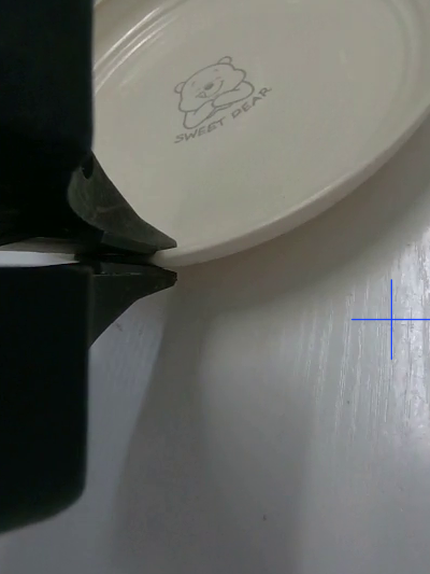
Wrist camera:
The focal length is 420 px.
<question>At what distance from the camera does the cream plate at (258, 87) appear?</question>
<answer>~6.8 in</answer>
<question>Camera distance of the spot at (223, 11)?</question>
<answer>~8.2 in</answer>
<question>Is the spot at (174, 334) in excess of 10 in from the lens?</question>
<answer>No</answer>
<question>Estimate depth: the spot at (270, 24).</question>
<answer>~7.4 in</answer>
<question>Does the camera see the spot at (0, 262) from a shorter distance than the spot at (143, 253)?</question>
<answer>Yes</answer>
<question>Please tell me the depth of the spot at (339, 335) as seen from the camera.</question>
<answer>~4.9 in</answer>
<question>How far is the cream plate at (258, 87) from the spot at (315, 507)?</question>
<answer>~6.1 in</answer>
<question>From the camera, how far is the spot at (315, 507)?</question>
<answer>~4.3 in</answer>
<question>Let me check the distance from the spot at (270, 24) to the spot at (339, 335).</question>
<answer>~5.9 in</answer>
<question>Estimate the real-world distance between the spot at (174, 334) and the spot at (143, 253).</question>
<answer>~1.6 in</answer>
